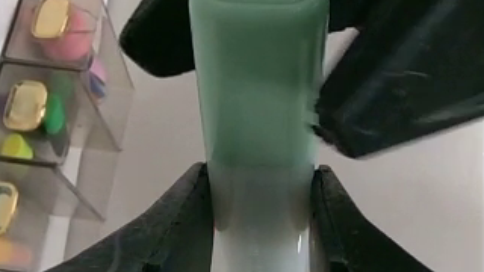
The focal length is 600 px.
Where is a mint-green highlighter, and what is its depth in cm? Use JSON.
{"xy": [259, 20], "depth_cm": 10.5}
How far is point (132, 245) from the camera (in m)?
0.091
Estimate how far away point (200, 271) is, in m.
0.115
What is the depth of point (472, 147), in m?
0.748
